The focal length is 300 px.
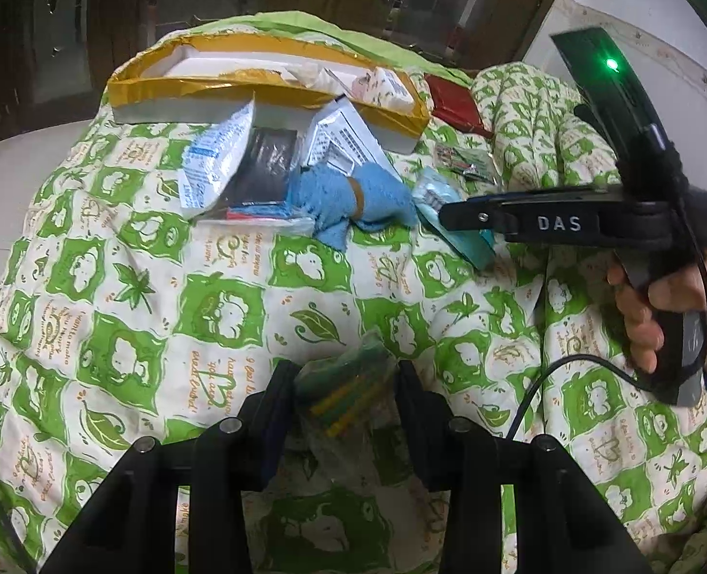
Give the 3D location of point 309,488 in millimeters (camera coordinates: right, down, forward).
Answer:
(-17, 78, 96)

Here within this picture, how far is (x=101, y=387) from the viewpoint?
90mm

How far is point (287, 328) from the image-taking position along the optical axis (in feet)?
0.465

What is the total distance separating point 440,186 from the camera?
195 mm

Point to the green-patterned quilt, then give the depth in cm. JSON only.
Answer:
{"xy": [152, 313], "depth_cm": 12.2}

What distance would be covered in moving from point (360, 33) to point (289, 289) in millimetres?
549

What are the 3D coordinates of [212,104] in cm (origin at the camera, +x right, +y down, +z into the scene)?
(-11.4, -15.1, 19.2)

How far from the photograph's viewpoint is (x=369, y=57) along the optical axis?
37.9 cm

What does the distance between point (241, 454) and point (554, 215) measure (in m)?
0.140

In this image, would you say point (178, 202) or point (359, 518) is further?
point (178, 202)

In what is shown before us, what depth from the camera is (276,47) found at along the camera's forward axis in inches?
11.41

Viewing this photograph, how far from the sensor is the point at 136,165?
16.4 centimetres

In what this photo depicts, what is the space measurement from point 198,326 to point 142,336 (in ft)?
0.098

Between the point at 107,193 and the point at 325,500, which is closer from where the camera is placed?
the point at 325,500

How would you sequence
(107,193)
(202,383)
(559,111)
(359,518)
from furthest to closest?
(559,111) > (107,193) > (202,383) > (359,518)

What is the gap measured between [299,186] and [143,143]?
0.151 metres

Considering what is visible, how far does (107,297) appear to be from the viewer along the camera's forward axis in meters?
0.112

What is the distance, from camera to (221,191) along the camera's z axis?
15.0cm
